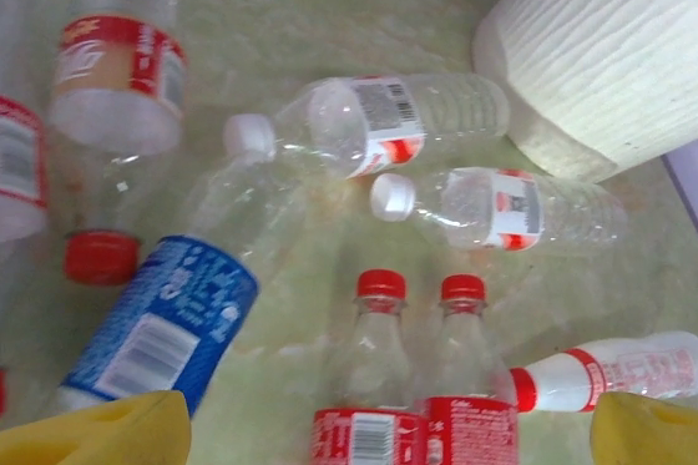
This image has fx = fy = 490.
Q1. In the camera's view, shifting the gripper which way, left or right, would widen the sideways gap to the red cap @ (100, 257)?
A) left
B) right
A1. B

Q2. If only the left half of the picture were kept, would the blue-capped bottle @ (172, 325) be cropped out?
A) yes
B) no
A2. B

